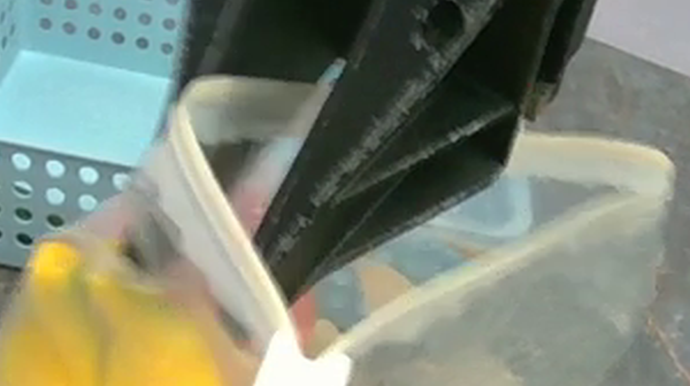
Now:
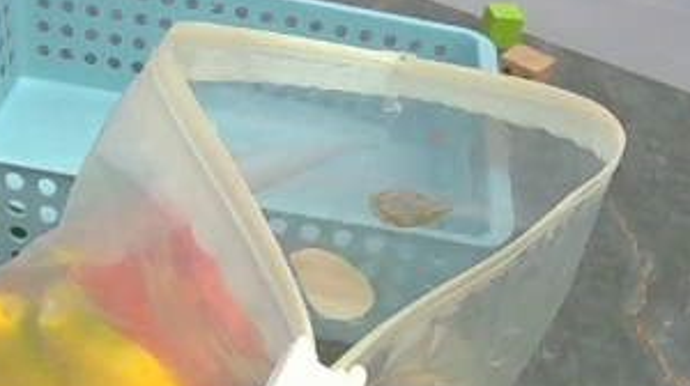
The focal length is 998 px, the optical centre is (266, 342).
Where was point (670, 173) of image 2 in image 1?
[679, 163]
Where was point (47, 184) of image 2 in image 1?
[55, 166]
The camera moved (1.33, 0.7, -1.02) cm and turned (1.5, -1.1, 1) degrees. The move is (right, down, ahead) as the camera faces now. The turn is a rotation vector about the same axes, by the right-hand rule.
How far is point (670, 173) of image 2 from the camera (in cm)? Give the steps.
Same point in image 1: (679, 163)
Lens distortion: small
Without the rotation = (679, 163) rotated by (-1.5, 1.1, -1) degrees = (697, 181)
Disparity in x = 697 − 670 = 27 px
Pixels from centre = 697 − 266 = 431 px
Depth = (focal length × move right − pixels from centre × move ahead) ÷ disparity = (998 × 1.33 − 431 × (-1.02)) ÷ 27 = (1327.34 − (-439.62)) ÷ 27 = 1766.96 ÷ 27 = 65.4 cm
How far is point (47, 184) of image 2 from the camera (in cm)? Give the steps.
Same point in image 1: (55, 166)
Lens distortion: small
Without the rotation = (55, 166) rotated by (-1.5, 1.1, -1) degrees = (73, 197)
Disparity in x = 73 − 47 = 26 px
Pixels from centre = 73 − 266 = -193 px
Depth = (focal length × move right − pixels from centre × move ahead) ÷ disparity = (998 × 1.33 − (-193) × (-1.02)) ÷ 26 = (1327.34 − 196.86) ÷ 26 = 1130.48 ÷ 26 = 43.5 cm
